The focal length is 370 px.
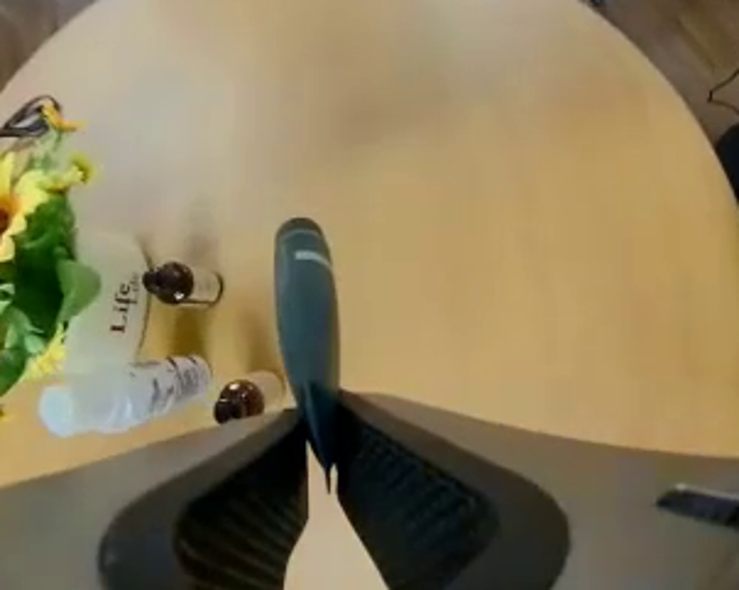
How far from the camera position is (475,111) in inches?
11.50

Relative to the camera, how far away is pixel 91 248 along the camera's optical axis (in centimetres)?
23.5

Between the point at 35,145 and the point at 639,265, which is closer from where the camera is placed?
the point at 639,265

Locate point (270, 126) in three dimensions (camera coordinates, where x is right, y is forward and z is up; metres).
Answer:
(-0.088, 0.301, 0.152)

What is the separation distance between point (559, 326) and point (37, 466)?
0.509m

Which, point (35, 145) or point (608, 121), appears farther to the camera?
point (35, 145)

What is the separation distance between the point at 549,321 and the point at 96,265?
13.73 inches

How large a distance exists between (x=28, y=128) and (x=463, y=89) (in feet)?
1.643

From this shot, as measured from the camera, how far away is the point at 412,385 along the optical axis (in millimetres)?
284

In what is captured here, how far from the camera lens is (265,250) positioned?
295mm

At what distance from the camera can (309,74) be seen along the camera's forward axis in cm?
30.3

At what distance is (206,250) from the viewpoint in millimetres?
297

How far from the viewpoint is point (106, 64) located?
319mm

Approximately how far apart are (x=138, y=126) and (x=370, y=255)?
0.279 metres

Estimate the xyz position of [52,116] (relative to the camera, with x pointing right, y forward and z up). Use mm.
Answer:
(-202, 165, 106)

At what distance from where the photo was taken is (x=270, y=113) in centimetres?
30.2

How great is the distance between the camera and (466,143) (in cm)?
29.1

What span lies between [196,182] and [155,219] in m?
0.053

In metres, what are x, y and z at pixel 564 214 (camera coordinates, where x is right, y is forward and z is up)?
(0.159, 0.284, 0.060)

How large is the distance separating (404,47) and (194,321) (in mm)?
317
